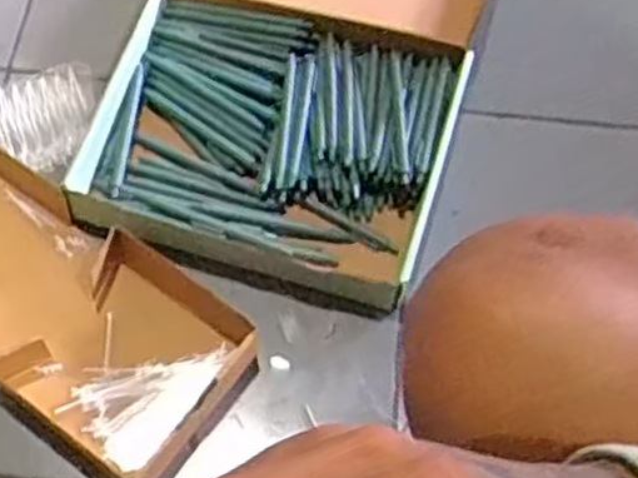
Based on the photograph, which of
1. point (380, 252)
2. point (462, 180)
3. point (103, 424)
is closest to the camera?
point (103, 424)

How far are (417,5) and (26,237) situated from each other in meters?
0.410

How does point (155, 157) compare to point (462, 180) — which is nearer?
point (155, 157)

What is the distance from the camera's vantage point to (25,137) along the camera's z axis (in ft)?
2.791

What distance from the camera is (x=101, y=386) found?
2.417 feet

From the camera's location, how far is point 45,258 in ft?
2.570

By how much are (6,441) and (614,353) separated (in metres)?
0.557

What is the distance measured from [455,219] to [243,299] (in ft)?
1.001

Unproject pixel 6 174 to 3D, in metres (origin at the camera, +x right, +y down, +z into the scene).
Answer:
(-0.281, -0.059, 0.806)

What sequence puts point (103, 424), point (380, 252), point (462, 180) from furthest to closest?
point (462, 180)
point (380, 252)
point (103, 424)

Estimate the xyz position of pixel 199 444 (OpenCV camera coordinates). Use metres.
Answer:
(-0.096, 0.166, 0.734)

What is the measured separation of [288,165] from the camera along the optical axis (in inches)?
32.45

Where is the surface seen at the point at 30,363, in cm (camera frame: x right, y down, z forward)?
(-23.6, 10.2, 73.2)

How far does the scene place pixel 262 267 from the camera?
0.787 meters

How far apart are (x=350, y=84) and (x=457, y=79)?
0.091m

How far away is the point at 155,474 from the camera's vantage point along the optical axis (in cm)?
67.7

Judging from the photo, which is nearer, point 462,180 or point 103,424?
point 103,424

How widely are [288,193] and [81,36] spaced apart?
0.266 meters

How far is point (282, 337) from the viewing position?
0.773 metres

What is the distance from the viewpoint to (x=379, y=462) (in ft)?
0.571

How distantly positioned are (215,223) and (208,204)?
1.9 centimetres

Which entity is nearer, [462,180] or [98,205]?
[98,205]

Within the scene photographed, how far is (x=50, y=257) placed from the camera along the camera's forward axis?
783 mm
